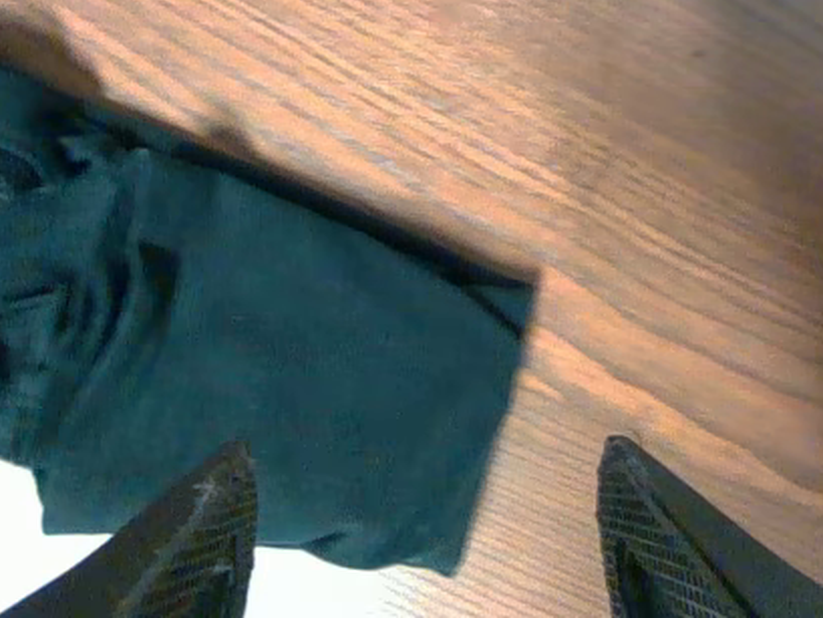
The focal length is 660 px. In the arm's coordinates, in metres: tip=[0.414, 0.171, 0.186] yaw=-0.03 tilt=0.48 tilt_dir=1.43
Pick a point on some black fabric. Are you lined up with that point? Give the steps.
Black fabric: pixel (117, 304)
Where the gripper would land: (397, 354)
Gap right in the picture ~ -0.121 m
Gap up in the picture ~ 0.020 m
Picture right, in the arm's axes = (cos(yaw), sin(yaw)) = (cos(-0.03), sin(-0.03)) = (1.000, -0.030)
Picture up, in the arm's axes = (-sin(yaw), cos(yaw)) = (0.030, 1.000)
Move = gap right * picture right + gap up * picture up = -0.121 * (1.000, -0.030) + 0.020 * (0.030, 1.000) = (-0.120, 0.024) m
Target = tip + move = (0.414, 0.171) + (-0.120, 0.024) = (0.294, 0.195) m
Length of the move = sqrt((-0.120)**2 + 0.024**2) = 0.122 m
Lined up (within 0.02 m)? 0.122 >= 0.02, so no
